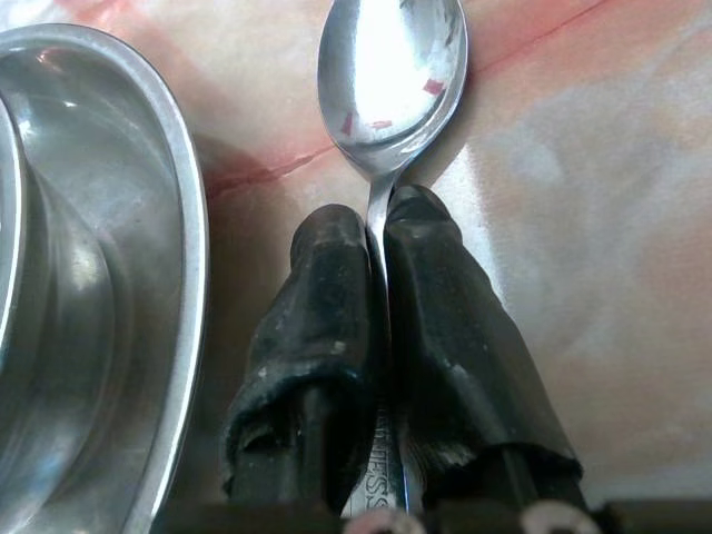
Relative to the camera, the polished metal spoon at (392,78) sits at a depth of 11.1 centimetres.
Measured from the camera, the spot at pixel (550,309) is 8.6 centimetres away.
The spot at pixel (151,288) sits 12.0 centimetres from the camera.
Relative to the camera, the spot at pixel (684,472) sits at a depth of 7.2 centimetres.
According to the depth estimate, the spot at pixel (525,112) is 9.7 centimetres from the camera.
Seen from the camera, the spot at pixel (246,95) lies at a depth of 12.9 centimetres.
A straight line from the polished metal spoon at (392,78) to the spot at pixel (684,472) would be 9.9 centimetres long.
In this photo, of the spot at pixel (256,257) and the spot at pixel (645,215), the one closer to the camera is the spot at pixel (645,215).
